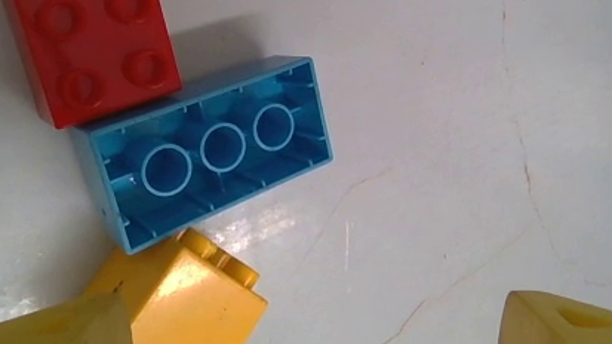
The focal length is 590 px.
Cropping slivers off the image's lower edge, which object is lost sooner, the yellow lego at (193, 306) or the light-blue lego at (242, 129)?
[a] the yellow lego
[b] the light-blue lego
[a]
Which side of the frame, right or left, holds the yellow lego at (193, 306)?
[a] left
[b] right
[a]
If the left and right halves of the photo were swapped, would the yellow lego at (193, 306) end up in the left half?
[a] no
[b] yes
[a]
